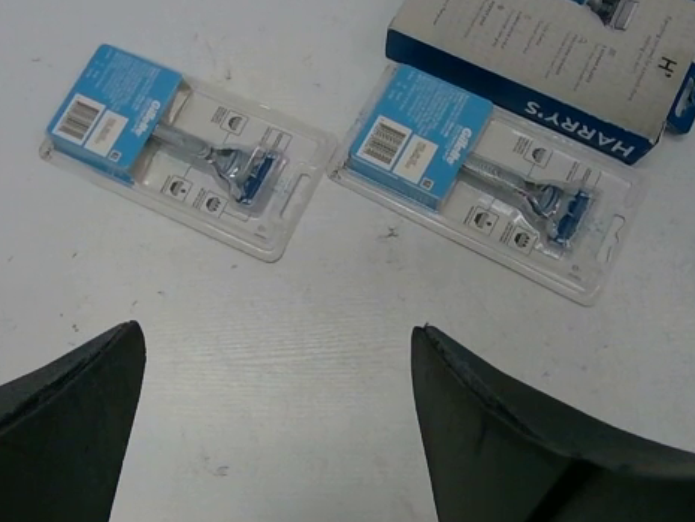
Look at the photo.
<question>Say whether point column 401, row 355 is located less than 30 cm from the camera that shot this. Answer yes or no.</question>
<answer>No.</answer>
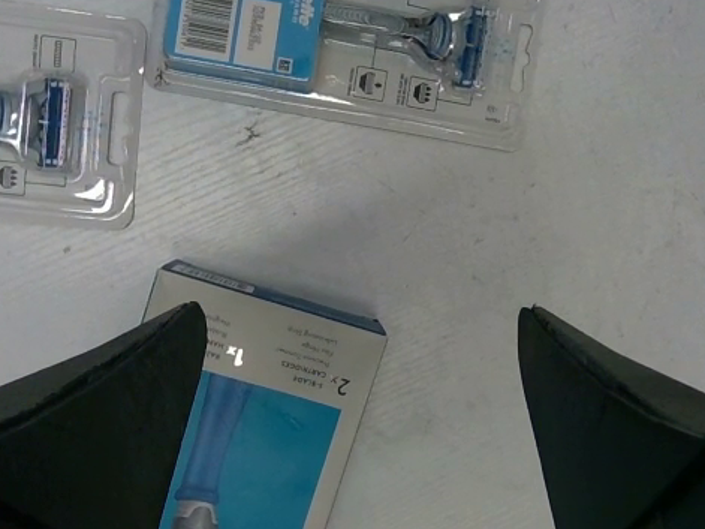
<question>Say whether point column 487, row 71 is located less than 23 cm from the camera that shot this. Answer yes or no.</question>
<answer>No.</answer>
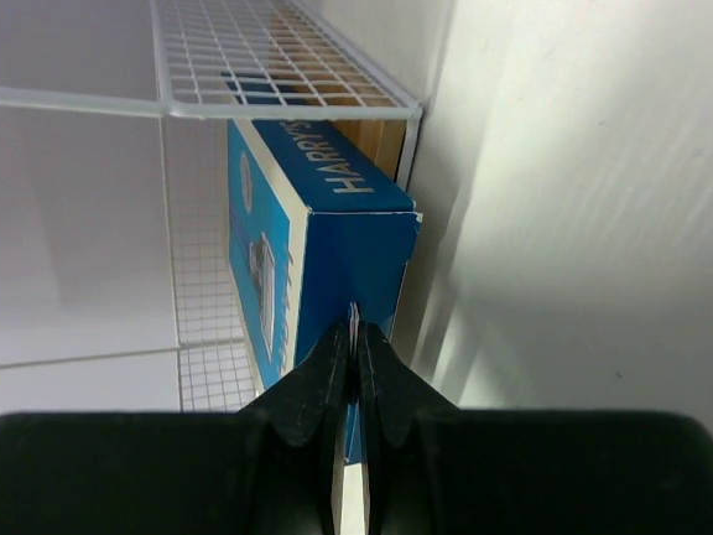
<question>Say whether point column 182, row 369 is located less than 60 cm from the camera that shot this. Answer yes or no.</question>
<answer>Yes.</answer>
